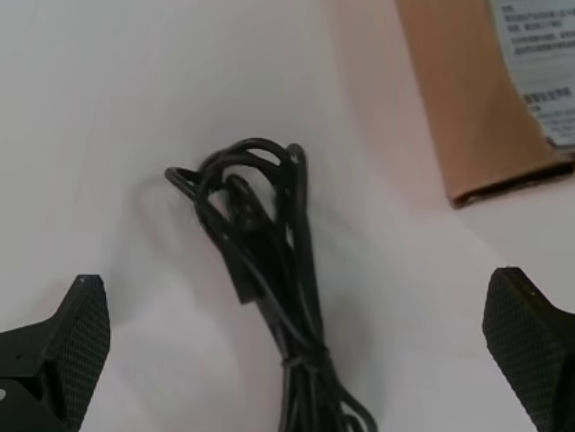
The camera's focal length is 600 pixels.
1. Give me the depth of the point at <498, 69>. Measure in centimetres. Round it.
17 centimetres
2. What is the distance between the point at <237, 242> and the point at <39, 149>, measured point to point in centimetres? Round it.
6 centimetres
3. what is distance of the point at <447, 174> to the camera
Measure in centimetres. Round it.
21 centimetres
